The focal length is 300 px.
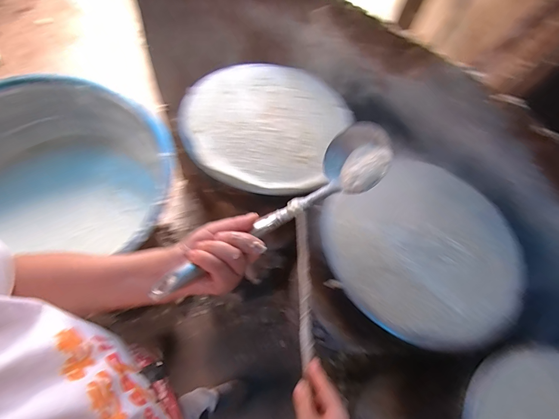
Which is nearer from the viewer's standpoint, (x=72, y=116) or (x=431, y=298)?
(x=431, y=298)

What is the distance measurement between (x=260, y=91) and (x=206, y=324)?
40.33 inches

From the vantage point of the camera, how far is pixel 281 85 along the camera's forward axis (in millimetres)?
726

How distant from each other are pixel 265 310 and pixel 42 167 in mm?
965

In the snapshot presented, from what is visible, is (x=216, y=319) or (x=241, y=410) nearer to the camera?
(x=241, y=410)

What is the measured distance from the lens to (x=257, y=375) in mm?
1232

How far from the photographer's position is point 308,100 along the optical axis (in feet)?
2.303

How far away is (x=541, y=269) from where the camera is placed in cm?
67.3

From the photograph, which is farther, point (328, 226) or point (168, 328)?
point (168, 328)

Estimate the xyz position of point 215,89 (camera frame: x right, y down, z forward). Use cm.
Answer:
(-14.5, -27.3, 68.0)

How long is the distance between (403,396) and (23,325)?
71.5 cm

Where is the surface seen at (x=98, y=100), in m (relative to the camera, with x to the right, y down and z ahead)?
(-0.484, -0.292, 0.800)

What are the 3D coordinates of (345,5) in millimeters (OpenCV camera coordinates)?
(153, -478, 700)

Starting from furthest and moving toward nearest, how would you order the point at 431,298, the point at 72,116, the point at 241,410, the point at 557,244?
the point at 241,410 → the point at 72,116 → the point at 557,244 → the point at 431,298

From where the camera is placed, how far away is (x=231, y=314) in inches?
52.25

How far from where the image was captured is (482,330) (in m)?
0.511

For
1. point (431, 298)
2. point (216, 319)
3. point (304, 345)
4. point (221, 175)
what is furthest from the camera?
point (216, 319)

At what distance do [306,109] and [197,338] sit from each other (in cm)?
107.5

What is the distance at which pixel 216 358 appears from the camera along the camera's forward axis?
1.272 metres

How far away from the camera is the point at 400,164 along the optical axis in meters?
0.621

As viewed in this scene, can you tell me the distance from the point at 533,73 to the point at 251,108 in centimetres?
65.2

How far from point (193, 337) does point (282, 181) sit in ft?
3.262

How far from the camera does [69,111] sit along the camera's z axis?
83.1 centimetres
